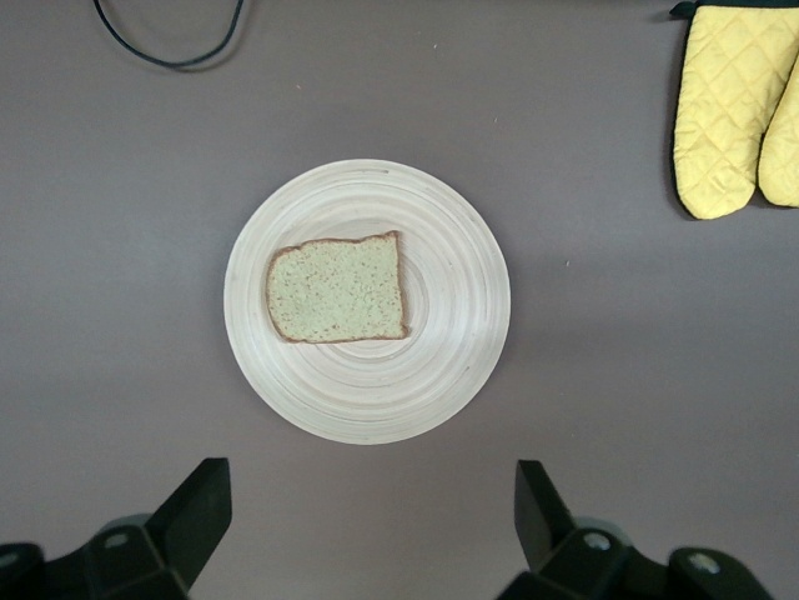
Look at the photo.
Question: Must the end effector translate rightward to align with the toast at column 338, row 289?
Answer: no

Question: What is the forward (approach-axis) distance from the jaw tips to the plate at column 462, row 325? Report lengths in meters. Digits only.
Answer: 0.370

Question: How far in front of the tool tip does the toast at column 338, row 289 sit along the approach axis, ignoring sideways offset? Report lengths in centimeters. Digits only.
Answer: 35.3

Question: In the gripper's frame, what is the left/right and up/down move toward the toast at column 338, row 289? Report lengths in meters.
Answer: 0.058 left and 0.048 up

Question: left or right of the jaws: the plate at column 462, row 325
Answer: right

